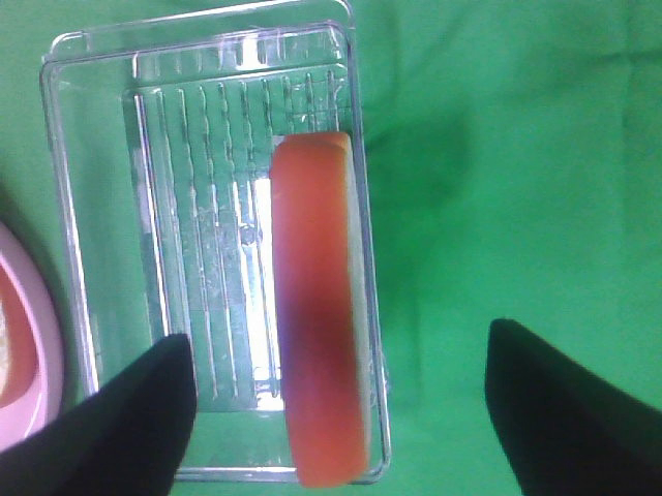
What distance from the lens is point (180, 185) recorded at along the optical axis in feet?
0.906

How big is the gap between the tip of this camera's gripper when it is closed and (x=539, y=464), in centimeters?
4.7

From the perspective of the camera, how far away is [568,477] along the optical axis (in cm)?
8.5

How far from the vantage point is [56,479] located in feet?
0.213

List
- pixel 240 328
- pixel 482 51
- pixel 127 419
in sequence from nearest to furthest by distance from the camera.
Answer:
pixel 127 419 → pixel 482 51 → pixel 240 328

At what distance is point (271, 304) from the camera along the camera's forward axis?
273 millimetres

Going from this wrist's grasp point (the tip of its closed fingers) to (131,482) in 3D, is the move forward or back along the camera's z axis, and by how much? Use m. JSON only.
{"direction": "back", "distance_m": 0.033}

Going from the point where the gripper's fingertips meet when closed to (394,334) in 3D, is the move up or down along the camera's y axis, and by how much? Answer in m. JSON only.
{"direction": "down", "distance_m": 0.023}

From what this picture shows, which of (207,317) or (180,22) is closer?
(180,22)

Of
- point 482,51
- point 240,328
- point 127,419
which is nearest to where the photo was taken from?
point 127,419

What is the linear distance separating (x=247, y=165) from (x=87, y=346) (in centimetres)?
13.4

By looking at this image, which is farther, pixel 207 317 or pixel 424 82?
pixel 207 317

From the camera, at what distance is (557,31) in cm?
24.4

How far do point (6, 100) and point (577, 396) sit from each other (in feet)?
1.028

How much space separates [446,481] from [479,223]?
135 millimetres

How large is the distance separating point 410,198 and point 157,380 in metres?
0.183

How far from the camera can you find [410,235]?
0.262 meters

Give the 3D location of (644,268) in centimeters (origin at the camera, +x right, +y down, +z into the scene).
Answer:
(14.9, 1.8, 24.7)

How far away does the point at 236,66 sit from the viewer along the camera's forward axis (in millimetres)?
264

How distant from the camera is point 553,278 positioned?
0.254 metres

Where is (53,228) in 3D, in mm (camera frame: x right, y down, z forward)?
(-154, 0, 289)

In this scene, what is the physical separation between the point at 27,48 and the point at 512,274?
0.282 metres

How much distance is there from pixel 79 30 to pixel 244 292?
165 mm

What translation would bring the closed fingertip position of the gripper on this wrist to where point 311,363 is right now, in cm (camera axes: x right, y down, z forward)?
(-0.5, 0.3, 1.0)

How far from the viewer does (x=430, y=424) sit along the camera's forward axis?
0.882ft

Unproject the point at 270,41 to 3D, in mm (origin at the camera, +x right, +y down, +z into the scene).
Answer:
(-29, -91, 252)
